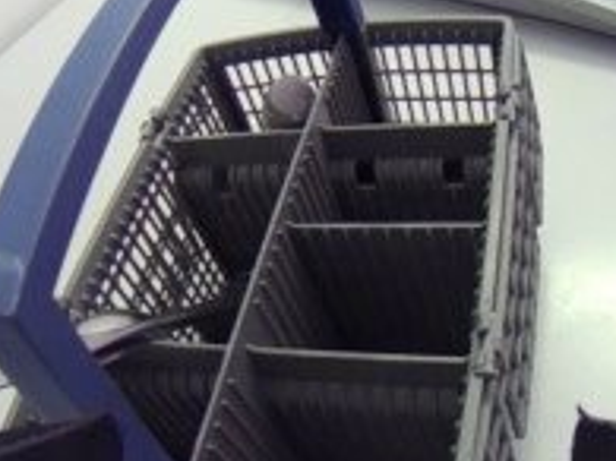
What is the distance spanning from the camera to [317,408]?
23.1 centimetres

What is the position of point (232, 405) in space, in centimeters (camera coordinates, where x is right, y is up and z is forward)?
(-2.3, -5.3, 21.4)

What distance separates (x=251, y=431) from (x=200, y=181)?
0.379ft

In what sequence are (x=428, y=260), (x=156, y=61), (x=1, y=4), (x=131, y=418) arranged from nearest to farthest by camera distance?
(x=131, y=418) → (x=428, y=260) → (x=156, y=61) → (x=1, y=4)

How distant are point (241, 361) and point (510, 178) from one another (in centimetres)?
10.7

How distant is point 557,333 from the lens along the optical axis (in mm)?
312

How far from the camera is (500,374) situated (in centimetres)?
20.0

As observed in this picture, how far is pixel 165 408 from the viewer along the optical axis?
9.64 inches

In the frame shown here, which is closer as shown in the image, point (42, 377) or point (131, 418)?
point (42, 377)

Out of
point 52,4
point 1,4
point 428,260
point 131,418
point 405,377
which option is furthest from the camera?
point 52,4

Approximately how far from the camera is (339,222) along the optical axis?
0.971 ft

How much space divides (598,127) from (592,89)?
1.36 inches

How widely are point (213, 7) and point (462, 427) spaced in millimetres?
522

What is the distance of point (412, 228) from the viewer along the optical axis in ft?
0.768

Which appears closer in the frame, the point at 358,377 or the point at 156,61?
the point at 358,377

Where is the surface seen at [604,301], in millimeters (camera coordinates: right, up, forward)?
(139, -33, 315)

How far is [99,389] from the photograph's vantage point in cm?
14.1

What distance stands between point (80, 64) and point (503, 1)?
0.394 m

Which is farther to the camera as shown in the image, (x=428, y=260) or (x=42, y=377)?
(x=428, y=260)

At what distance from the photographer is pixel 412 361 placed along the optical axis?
0.205 m

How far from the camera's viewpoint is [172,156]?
0.298m

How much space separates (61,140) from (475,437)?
0.399 feet

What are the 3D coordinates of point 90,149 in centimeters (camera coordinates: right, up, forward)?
(-4.4, 1.6, 13.8)
